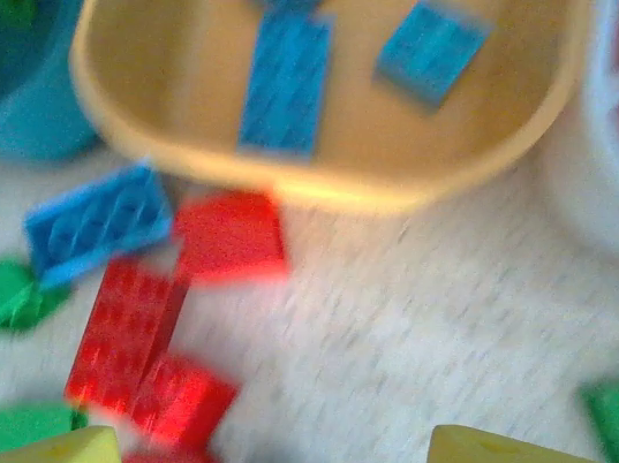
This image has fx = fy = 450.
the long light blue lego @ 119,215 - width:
3.4cm
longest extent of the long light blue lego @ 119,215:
6.5cm
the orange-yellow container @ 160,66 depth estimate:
20.4cm
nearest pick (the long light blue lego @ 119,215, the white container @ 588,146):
the white container
